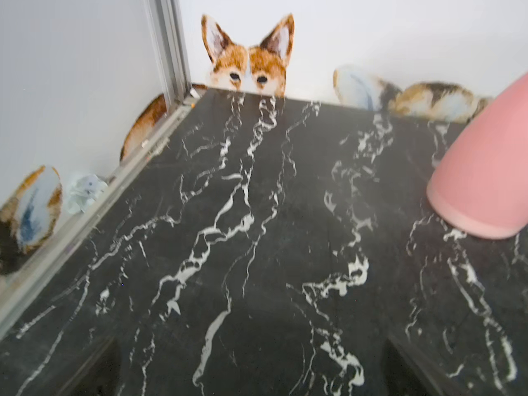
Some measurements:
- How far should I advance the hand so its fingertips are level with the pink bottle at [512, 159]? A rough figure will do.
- 5 in
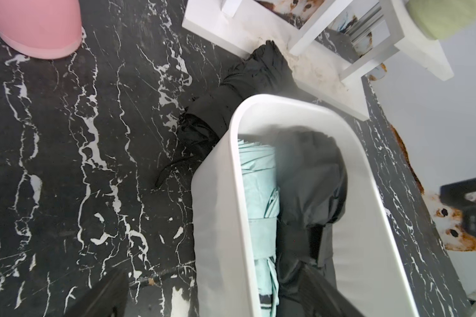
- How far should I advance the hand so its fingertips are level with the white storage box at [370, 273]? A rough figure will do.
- 3 in
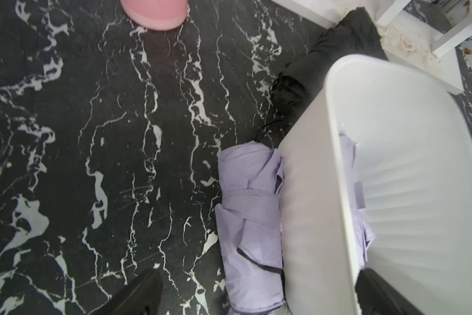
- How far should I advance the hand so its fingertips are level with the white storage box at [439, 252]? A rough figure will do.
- 4 in
